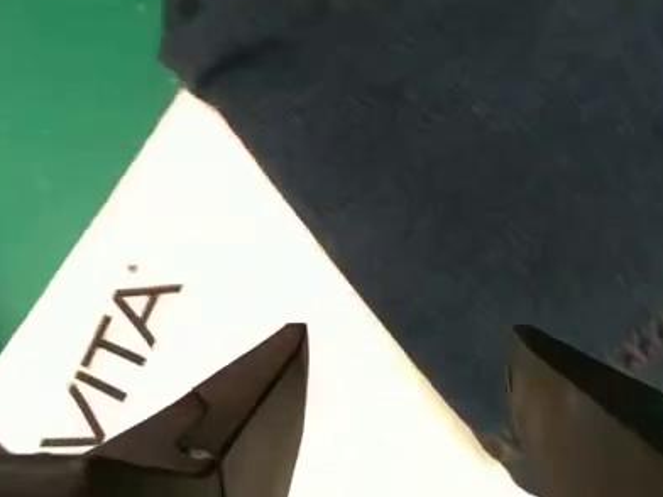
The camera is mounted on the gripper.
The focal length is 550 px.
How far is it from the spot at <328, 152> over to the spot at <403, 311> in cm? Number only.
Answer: 5.8
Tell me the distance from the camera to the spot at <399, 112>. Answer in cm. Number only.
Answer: 17.5
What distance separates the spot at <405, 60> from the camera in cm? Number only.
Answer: 17.3
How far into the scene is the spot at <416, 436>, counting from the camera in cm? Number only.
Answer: 19.3
